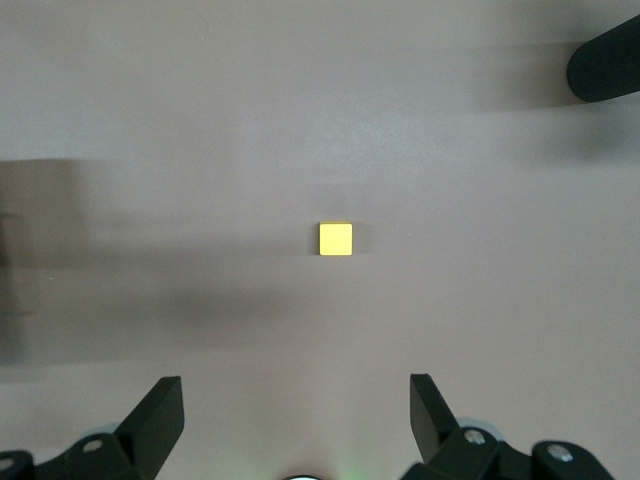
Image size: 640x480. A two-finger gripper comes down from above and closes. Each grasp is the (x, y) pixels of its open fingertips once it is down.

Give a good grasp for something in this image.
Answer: [[314, 237], [355, 237]]

